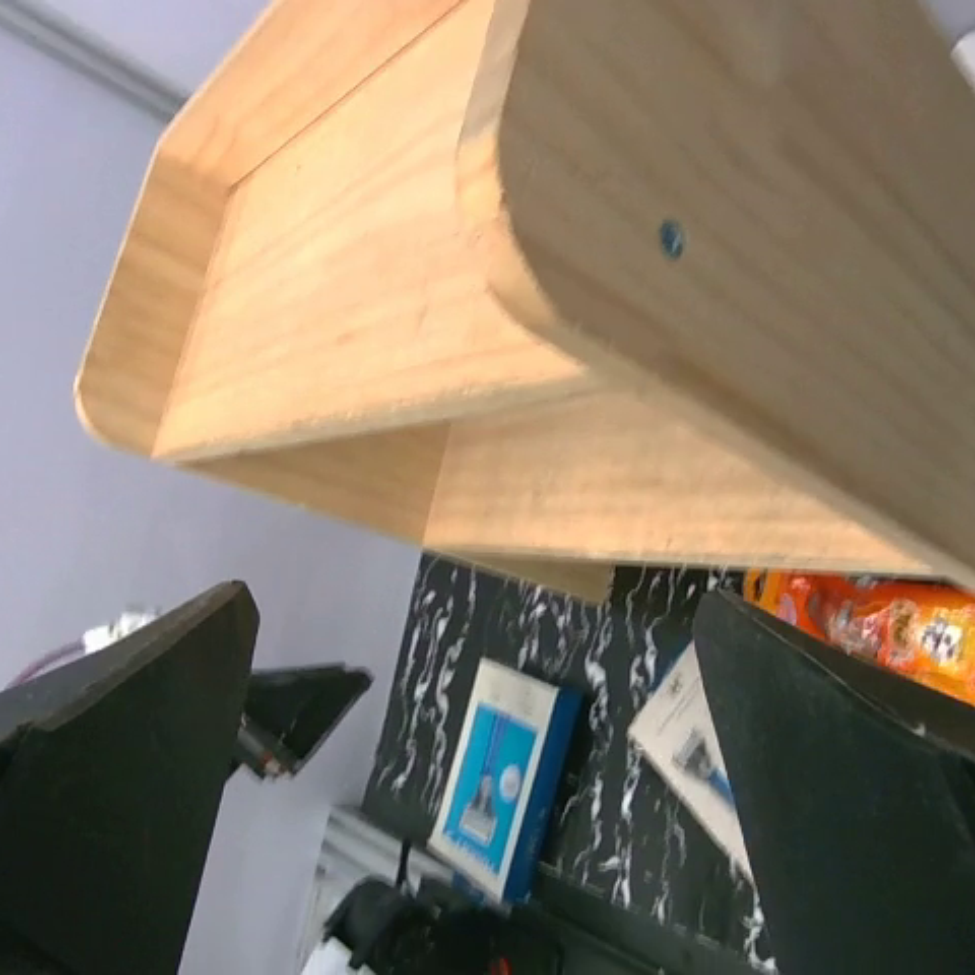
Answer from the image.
Need to know how long the white-and-blue box at pixel <518, 726> is before moving on. Use cm.
Answer: 19.4
